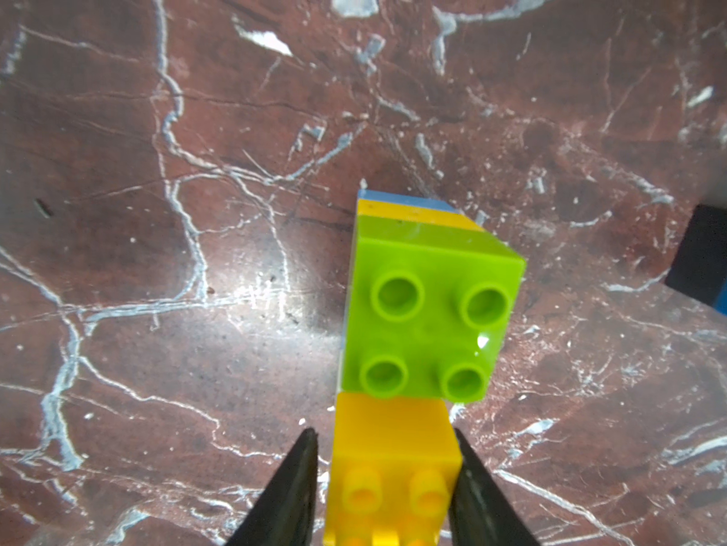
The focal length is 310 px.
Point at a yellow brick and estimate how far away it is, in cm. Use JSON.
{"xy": [397, 459], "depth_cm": 7.4}
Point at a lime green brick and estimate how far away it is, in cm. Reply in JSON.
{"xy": [434, 277], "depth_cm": 6.7}
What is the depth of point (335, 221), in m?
0.11
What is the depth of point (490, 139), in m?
0.10
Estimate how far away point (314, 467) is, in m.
0.09
